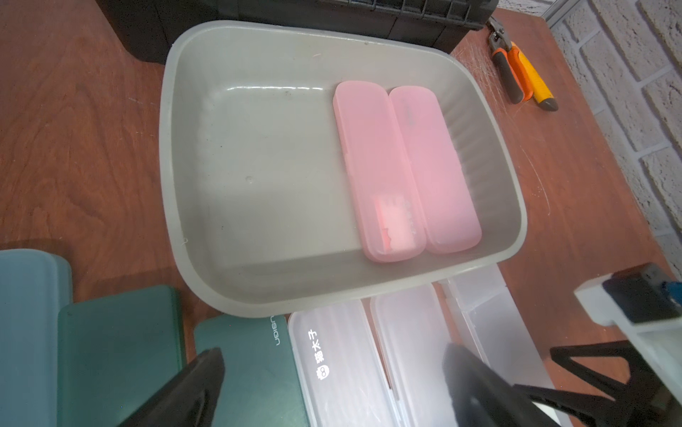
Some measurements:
The storage box located at [268, 254], left of the hand or right of it?
Left.
For a student exercise: find the displacement, in the gripper frame, from the fingertips to the dark green case located at [261, 396].
5.7 cm left, 10.7 cm down, 4.4 cm forward.
How far in front of the end effector tip, along its axis, is the storage box located at [268, 254]?
Approximately 13.2 cm.
